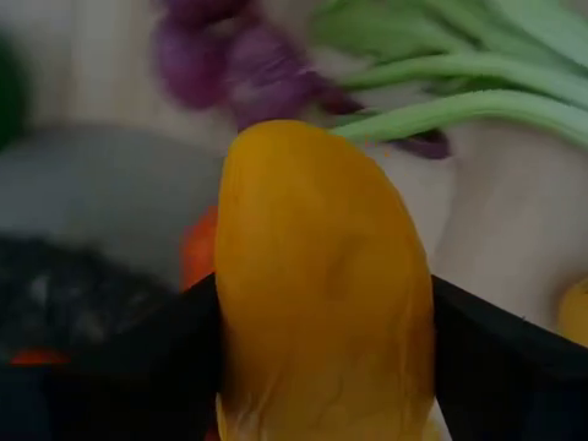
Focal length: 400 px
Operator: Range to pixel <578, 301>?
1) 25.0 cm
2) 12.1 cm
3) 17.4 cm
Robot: 1) 25.0 cm
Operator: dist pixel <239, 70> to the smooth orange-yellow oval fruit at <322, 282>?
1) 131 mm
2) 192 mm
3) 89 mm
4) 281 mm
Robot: 1) 131 mm
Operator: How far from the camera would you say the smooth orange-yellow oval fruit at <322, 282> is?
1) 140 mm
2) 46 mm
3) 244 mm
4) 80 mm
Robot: 4) 80 mm
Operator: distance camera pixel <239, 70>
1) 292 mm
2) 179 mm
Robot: 2) 179 mm
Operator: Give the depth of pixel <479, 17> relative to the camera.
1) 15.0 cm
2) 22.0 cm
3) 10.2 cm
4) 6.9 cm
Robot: 2) 22.0 cm
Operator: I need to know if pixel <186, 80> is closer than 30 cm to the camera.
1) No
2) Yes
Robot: 2) Yes
